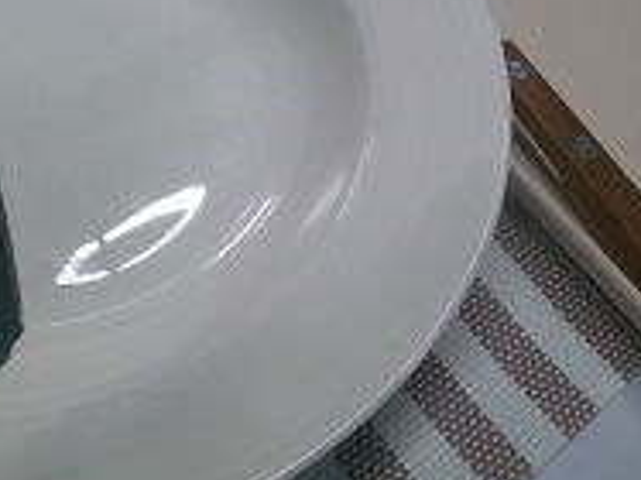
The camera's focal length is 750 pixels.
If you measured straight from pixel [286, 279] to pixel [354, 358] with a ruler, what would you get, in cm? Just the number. 2.6
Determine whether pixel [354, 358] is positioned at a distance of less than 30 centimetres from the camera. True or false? true
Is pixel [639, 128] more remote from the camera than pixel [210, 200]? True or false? true
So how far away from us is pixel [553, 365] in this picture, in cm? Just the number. 17.5
